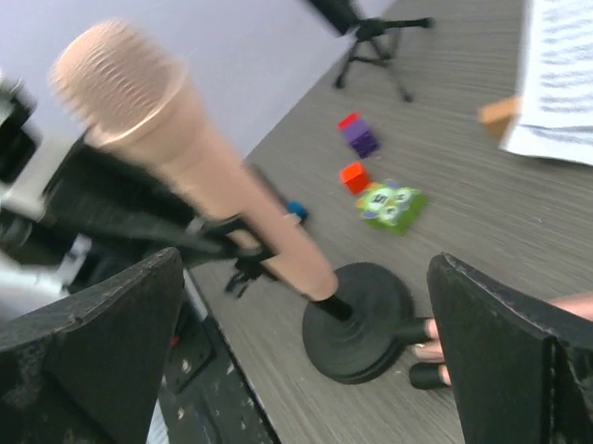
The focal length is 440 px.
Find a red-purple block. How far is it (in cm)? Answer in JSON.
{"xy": [358, 137], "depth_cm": 54.9}
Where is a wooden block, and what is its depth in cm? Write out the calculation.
Position in the image: (498, 113)
Edge pixels: (484, 125), (518, 113)
Size in the image = sqrt((518 - 484)^2 + (125 - 113)^2) = 36 px
Real size: about 3.4 cm
Depth = focal length * real size / size in the image = 440 * 3.4 / 36 = 41.6 cm
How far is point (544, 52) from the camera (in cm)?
46.7
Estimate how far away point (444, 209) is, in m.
0.433
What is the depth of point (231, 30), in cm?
77.3
